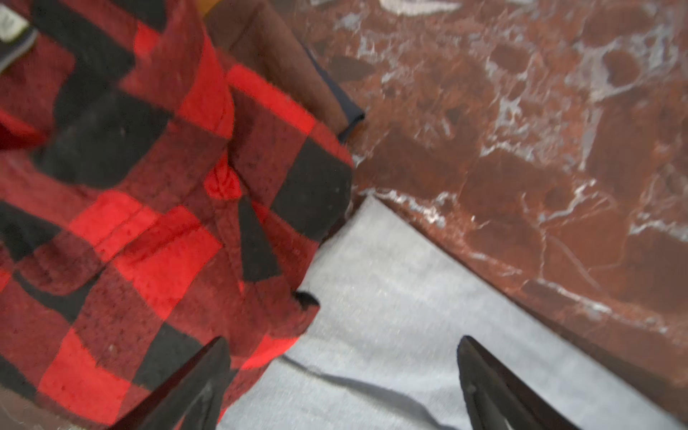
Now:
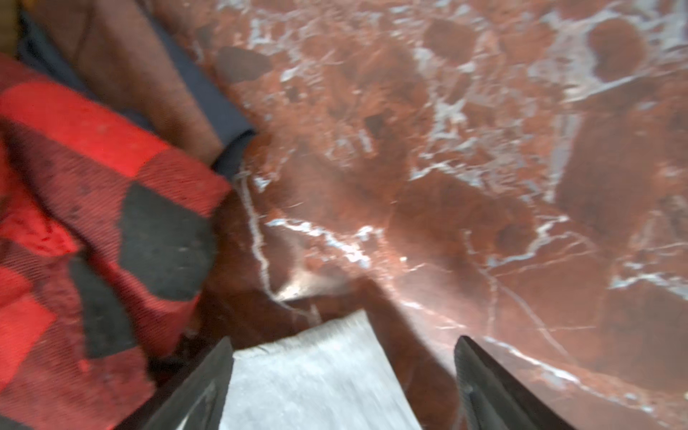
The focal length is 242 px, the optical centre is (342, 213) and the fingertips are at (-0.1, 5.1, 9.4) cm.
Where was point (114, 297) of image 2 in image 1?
[265, 235]
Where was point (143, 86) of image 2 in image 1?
[288, 78]
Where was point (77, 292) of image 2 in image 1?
[239, 228]
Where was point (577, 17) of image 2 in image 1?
[595, 45]
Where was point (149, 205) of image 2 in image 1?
[315, 156]
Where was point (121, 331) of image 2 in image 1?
[269, 262]
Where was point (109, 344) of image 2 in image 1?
[260, 272]
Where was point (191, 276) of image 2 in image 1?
[331, 216]
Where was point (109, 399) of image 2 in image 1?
[263, 315]
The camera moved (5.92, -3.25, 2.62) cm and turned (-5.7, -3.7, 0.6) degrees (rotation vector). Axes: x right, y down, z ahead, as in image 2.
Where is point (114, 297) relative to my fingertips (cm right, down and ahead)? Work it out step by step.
Match in image 1: (265, 235)
Lens distortion: small
Without the rotation = (265, 235) rotated by (5.7, 3.7, -0.6) degrees = (282, 211)
Parallax in x = 282 − 114 = 168 px
Pixels from centre = 282 − 342 = -60 px
Depth = (focal length × move right − pixels from centre × move ahead) / parallax = (242 × 5.92 − (-60) × 2.62) / 168 = (1432.64 − (-157.2)) / 168 = 1589.84 / 168 = 9.5 cm
Right of the camera ≈ -9.0 cm
Down from the camera ≈ 3.1 cm
From the fingertips = (right, down, depth) − fingertips = (-9.0, 3.1, 9.5) − (-0.1, 5.1, 9.4) = (-8.9, -2.0, 0.1) cm
If I closed now, would that point be between the fingertips? no
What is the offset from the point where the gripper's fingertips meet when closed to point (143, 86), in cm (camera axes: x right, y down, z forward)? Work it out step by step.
Match in image 1: (288, 78)
Lens distortion: small
Without the rotation = (288, 78) rotated by (5.7, 3.7, -0.6) degrees = (300, 47)
Parallax in x = 300 − 143 = 157 px
Pixels from centre = 300 − 342 = -42 px
Depth = (focal length × move right − pixels from centre × move ahead) / parallax = (242 × 5.92 − (-42) × 2.62) / 157 = (1432.64 − (-110.04)) / 157 = 1542.68 / 157 = 9.8 cm
Right of the camera ≈ -8.1 cm
Down from the camera ≈ -4.8 cm
From the fingertips = (right, down, depth) − fingertips = (-8.1, -4.8, 9.8) − (-0.1, 5.1, 9.4) = (-8.0, -9.9, 0.4) cm
If I closed now, would that point be between the fingertips? no
